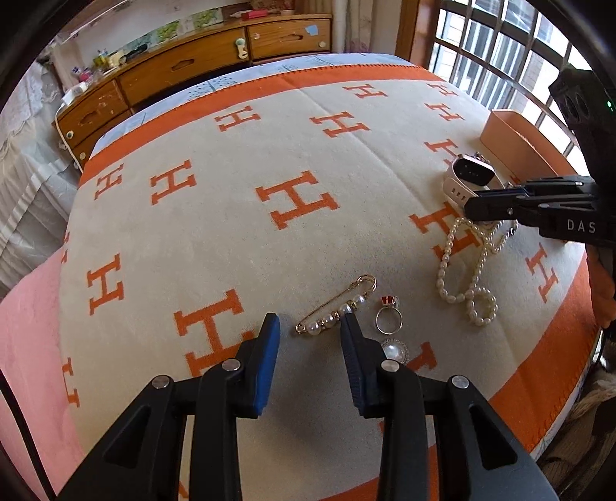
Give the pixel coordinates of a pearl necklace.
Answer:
(478, 262)

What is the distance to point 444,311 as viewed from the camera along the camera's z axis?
128 mm

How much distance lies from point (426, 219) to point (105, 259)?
265 mm

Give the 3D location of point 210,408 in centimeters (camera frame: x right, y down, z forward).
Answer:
(-2.8, 4.2, 5.4)

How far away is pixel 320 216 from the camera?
0.524 feet

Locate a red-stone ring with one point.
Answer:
(388, 316)

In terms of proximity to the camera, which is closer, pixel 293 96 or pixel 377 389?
pixel 377 389

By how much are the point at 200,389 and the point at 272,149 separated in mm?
193

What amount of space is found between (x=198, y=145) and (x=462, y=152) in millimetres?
282

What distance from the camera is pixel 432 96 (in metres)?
0.26

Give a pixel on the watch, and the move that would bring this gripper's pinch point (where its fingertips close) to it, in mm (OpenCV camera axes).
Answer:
(470, 173), offset (148, -115, 35)

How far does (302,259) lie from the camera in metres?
0.15

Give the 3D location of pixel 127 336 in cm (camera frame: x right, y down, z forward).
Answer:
(-12.5, 5.2, 12.4)

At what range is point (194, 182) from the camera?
0.18m

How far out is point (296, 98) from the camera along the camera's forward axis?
240 mm

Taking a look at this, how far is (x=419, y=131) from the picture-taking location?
8.19 inches

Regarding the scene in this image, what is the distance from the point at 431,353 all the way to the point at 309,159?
171 mm

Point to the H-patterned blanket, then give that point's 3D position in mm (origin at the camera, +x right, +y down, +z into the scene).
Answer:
(231, 238), at (-51, -15, 154)

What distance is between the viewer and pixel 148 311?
0.13 metres

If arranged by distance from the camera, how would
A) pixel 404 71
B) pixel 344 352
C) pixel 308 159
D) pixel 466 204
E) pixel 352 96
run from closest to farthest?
1. pixel 344 352
2. pixel 466 204
3. pixel 308 159
4. pixel 352 96
5. pixel 404 71

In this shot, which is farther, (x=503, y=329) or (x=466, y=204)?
(x=466, y=204)
